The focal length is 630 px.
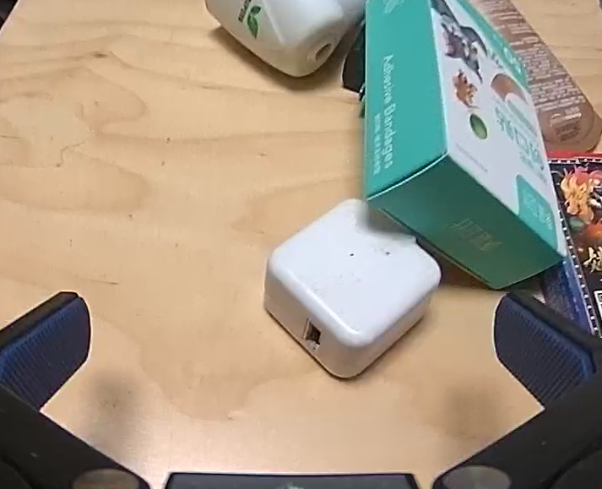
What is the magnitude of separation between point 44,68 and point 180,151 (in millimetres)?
83

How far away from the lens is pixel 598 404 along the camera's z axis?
0.078 m

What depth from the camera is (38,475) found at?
65 mm

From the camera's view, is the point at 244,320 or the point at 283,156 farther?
the point at 283,156

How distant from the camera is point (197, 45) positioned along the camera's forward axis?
0.910ft

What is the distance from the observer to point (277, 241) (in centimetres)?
22.1

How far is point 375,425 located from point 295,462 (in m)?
0.027

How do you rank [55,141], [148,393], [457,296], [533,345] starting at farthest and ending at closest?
1. [55,141]
2. [457,296]
3. [148,393]
4. [533,345]

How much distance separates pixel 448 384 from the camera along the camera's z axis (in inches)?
7.65

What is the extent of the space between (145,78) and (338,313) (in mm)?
148

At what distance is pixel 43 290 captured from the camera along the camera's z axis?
0.199 meters

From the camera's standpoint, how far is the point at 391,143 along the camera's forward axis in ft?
0.596

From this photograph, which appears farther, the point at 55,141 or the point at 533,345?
the point at 55,141

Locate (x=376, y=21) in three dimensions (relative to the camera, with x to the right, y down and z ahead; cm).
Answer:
(2.8, -8.1, 22.0)

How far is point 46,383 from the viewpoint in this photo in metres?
0.119

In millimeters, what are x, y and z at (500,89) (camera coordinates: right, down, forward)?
(71, -54, 211)

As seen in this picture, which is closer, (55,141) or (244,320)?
(244,320)

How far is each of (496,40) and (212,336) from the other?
15.7 centimetres

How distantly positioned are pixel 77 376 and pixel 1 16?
86.5 centimetres

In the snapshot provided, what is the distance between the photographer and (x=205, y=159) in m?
0.238

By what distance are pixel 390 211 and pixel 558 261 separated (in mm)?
65

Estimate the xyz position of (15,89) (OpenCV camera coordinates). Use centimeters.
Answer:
(-12.6, -6.5, 25.0)

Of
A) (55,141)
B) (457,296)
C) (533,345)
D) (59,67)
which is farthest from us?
(59,67)
